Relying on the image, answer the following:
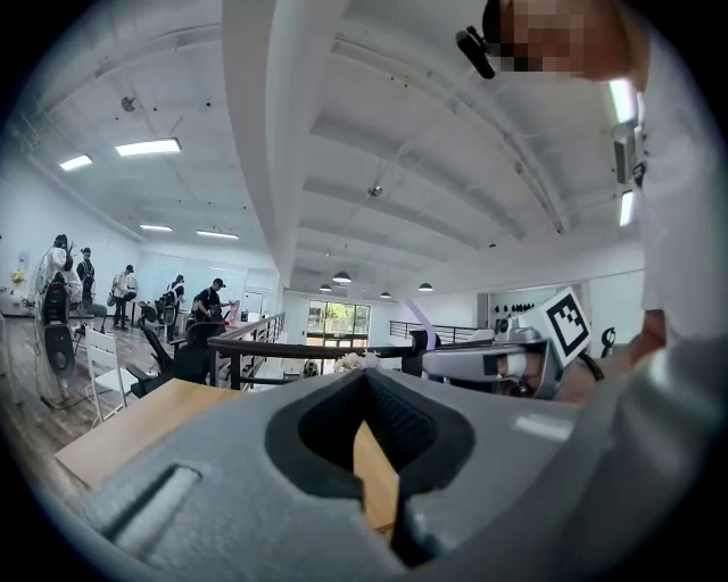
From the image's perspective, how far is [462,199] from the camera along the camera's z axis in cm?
280.6

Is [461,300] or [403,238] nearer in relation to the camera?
[403,238]

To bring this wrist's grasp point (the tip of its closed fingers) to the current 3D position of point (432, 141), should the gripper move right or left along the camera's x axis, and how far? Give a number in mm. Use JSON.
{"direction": "right", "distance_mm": 1026}

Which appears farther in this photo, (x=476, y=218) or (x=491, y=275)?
(x=491, y=275)

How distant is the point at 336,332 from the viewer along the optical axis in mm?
6435

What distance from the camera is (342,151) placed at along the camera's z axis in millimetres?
2368

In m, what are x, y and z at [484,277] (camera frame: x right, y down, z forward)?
(4.153, -0.333, 5.181)

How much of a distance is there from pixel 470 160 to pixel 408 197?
4.880 feet

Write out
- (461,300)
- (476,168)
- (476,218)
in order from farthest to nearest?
(461,300), (476,218), (476,168)

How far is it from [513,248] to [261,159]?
6.601 m

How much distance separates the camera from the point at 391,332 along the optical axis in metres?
7.041

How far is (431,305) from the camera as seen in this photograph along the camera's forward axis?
6809 millimetres

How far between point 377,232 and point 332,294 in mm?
2937

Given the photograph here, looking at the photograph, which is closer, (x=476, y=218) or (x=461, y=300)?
(x=476, y=218)

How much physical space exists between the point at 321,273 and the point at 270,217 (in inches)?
197.95

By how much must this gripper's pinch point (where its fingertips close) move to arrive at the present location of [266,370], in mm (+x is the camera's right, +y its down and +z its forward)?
(-1684, 1391, 2502)

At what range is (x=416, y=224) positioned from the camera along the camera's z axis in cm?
412.6

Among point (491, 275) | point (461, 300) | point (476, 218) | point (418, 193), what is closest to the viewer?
point (418, 193)

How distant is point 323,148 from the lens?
2.296m

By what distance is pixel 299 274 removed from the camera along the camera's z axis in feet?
20.857

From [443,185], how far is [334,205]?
2393mm

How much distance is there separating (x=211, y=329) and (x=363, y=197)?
3593 millimetres

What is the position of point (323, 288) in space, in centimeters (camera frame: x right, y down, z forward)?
(-146.7, 2.0, 635.3)

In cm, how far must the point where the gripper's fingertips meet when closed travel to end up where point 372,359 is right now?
72.5

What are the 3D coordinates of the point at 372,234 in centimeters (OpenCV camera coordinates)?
(30.2, -163.6, 516.4)

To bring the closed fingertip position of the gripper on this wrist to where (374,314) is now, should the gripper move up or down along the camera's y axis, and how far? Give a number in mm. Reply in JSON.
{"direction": "down", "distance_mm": 1044}

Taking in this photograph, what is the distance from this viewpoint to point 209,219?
3.884 metres
